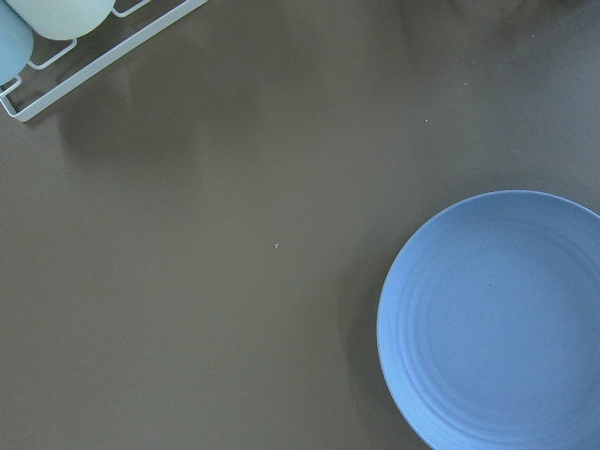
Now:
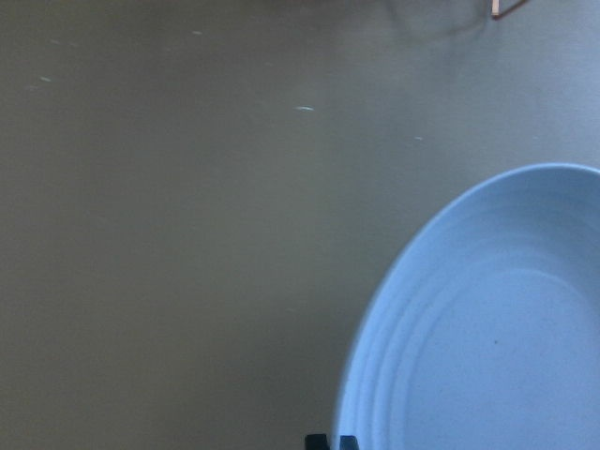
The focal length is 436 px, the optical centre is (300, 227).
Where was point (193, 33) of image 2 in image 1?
[534, 36]
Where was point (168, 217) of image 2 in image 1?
[548, 141]
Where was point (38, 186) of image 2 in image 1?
[479, 139]
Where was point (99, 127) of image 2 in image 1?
[500, 101]
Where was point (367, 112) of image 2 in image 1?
out of view
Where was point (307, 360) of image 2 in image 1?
out of view
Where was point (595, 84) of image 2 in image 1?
out of view
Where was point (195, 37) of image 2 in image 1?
[536, 39]
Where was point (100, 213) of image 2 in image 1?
[513, 146]
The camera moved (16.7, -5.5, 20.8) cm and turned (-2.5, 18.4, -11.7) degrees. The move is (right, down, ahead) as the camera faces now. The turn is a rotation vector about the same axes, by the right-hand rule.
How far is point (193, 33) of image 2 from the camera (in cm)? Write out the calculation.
Match in image 1: (534, 36)
Lens distortion: small
With the camera's turn undone = (534, 36) rotated by (2.5, -18.4, 11.7) degrees = (409, 70)
Parallax in x = 409 - 193 = 216 px
Pixels from centre = 409 - 300 = 109 px
Depth = (focal length × move right - pixels from centre × move ahead) / parallax = (436 × 16.7 - 109 × 20.8) / 216 = (7281.2 - 2267.2) / 216 = 5014 / 216 = 23.2 cm
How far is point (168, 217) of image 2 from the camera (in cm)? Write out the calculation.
Match in image 1: (548, 141)
Lens distortion: small
With the camera's turn undone = (548, 141) rotated by (2.5, -18.4, 11.7) degrees = (401, 166)
Parallax in x = 401 - 168 = 233 px
Pixels from centre = 401 - 300 = 101 px
Depth = (focal length × move right - pixels from centre × move ahead) / parallax = (436 × 16.7 - 101 × 20.8) / 233 = (7281.2 - 2100.8) / 233 = 5180.4 / 233 = 22.2 cm
